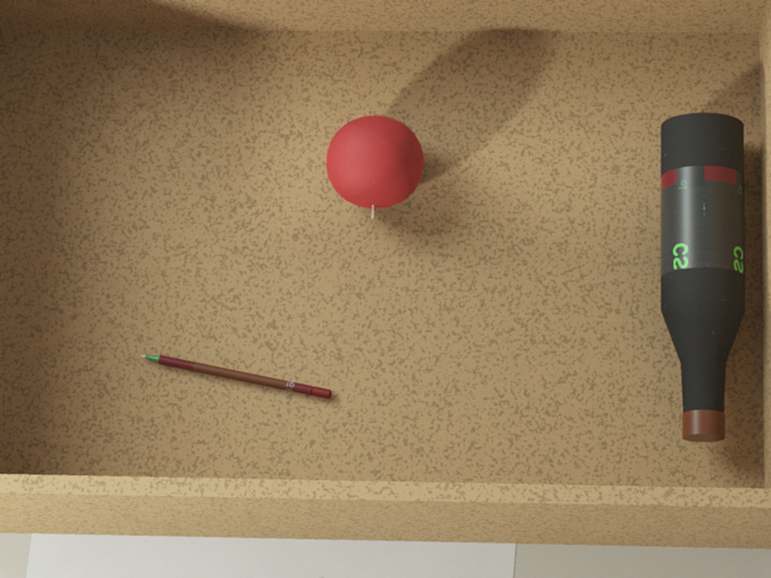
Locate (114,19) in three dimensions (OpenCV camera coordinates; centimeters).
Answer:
(-20.4, -20.3, 174.5)

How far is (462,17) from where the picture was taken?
5.640ft

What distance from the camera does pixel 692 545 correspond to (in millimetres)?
1627

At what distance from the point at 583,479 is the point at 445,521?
0.446 ft

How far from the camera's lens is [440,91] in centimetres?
173.5

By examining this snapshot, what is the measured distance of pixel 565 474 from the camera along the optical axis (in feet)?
5.422

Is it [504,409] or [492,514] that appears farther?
[504,409]

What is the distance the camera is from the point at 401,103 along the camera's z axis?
1.734 metres

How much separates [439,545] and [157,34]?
447 millimetres

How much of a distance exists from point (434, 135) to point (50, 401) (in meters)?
0.346

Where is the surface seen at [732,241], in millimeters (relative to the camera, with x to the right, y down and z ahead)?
(246, -34, 1635)

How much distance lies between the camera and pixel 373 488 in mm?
1490

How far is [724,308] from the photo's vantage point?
1.621 m

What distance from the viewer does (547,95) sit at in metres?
1.728

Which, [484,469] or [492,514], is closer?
[492,514]

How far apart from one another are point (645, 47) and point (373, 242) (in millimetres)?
253

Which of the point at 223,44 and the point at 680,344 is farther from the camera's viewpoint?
the point at 223,44

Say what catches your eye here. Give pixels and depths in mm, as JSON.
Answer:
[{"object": "bottle", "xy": [702, 258], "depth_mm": 1626}]
